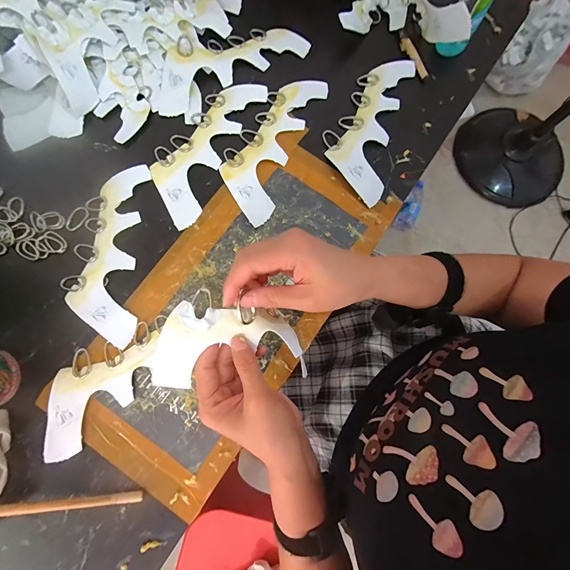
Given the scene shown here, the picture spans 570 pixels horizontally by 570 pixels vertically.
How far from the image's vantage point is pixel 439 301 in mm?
314

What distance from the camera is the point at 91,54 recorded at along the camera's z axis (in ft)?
1.276

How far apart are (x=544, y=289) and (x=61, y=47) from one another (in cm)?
61.3

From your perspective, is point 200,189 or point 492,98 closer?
point 200,189

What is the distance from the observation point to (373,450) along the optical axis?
0.862 ft

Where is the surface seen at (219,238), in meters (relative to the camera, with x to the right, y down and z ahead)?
(-0.083, -0.059, 0.380)

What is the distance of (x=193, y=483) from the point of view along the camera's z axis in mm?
327

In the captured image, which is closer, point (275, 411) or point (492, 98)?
point (275, 411)

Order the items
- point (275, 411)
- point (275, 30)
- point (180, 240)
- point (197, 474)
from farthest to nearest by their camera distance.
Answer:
point (275, 30), point (180, 240), point (197, 474), point (275, 411)

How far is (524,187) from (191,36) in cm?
146.3

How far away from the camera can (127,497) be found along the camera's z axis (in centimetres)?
31.9

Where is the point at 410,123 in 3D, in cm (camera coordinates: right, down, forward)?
(17.5, -22.6, 41.9)

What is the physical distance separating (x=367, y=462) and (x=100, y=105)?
1.740 feet

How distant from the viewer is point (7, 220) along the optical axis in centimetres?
37.6

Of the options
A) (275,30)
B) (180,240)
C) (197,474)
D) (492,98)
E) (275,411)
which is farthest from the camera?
(492,98)

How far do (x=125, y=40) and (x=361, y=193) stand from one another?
0.369 meters

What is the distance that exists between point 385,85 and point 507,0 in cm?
31.5

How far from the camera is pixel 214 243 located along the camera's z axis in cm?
37.9

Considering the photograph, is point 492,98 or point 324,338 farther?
point 492,98

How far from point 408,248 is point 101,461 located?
1.146 m

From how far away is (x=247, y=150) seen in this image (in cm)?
39.9

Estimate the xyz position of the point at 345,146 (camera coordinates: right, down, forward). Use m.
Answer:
(0.081, -0.184, 0.399)

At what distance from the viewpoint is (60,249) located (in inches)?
14.66
